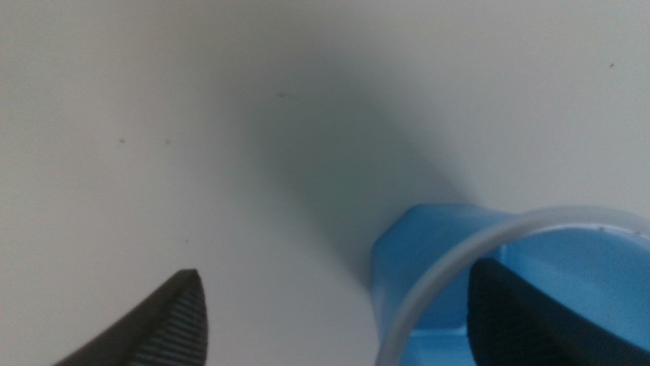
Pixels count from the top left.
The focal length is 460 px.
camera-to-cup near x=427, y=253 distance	15 cm.
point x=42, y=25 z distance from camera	15 cm.
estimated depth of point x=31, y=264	15 cm.
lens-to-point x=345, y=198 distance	16 cm.
